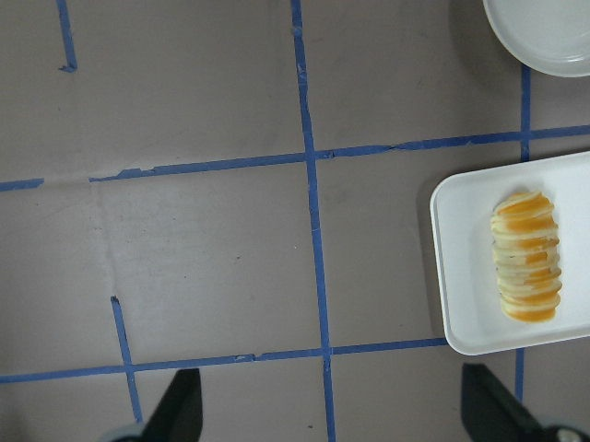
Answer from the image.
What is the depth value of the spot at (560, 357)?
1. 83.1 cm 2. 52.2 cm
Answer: 2. 52.2 cm
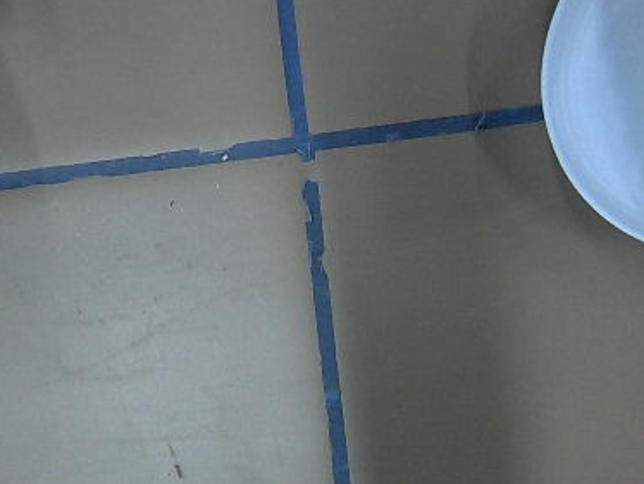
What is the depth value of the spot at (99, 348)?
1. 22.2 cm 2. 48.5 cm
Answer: 2. 48.5 cm
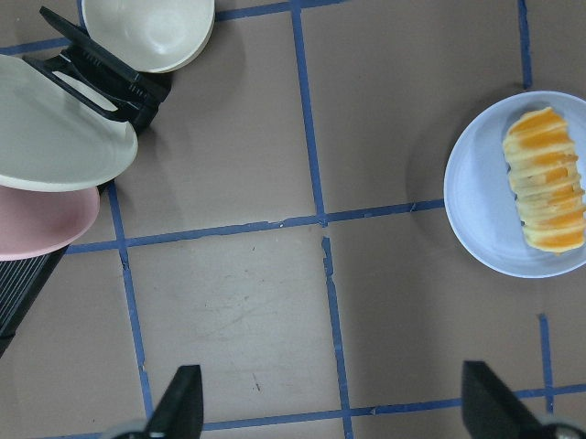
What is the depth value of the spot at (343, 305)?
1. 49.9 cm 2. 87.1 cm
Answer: 1. 49.9 cm
